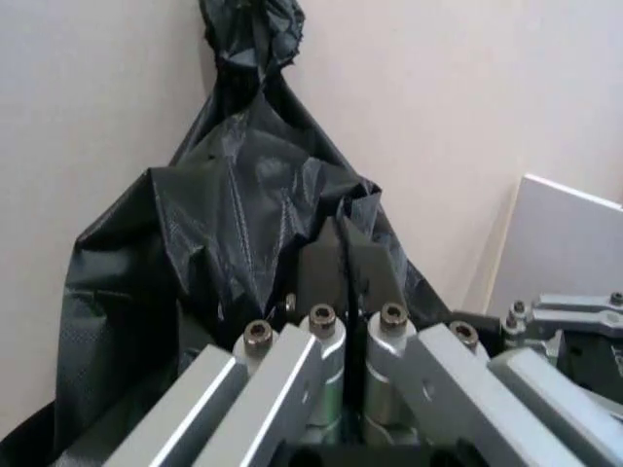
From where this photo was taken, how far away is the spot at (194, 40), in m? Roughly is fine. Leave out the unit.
0.26
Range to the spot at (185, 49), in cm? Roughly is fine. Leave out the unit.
26
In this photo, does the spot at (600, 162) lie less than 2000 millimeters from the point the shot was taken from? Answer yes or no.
yes
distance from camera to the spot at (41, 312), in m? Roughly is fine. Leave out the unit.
0.25
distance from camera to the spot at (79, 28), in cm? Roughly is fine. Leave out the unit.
22
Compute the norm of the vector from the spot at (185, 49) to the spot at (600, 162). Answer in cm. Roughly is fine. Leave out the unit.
117
